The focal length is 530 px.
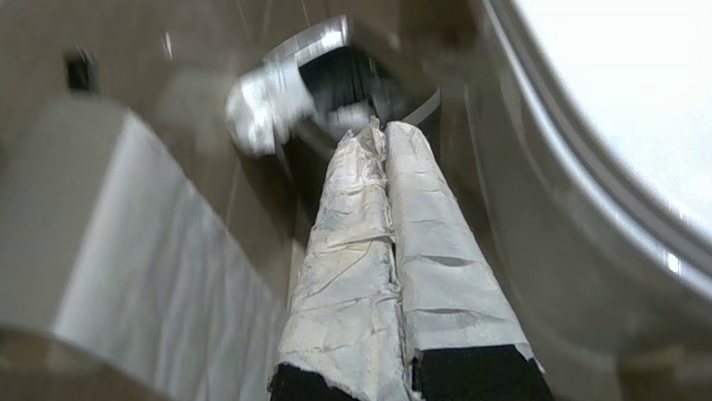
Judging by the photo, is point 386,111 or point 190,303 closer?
point 190,303

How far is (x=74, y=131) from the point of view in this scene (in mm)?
221

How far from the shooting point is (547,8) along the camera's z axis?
1.534 feet

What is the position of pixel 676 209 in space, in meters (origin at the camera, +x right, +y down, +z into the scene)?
(0.207, 0.005, 0.351)

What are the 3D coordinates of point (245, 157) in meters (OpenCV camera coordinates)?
(-0.144, -0.056, 0.676)

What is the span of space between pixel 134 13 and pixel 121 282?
0.27 m

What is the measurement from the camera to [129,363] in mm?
221

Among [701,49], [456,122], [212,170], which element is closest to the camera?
[701,49]

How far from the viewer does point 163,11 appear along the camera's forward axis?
0.45 meters

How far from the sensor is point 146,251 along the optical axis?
23.9 cm

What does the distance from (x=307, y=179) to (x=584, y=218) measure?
375 millimetres

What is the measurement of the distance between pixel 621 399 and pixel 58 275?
0.73 meters

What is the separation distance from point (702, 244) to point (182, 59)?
44.5 cm

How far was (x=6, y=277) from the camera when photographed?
0.19 meters

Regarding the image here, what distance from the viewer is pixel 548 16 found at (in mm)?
461

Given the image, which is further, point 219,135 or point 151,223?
point 219,135

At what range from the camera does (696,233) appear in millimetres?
345

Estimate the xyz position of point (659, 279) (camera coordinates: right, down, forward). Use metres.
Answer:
(0.213, 0.055, 0.382)

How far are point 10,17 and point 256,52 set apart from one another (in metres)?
0.47

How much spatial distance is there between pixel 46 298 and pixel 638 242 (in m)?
0.36

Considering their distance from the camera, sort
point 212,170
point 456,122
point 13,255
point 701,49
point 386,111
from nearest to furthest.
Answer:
point 13,255 < point 701,49 < point 212,170 < point 386,111 < point 456,122

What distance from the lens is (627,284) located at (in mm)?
439

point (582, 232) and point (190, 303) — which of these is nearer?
point (190, 303)
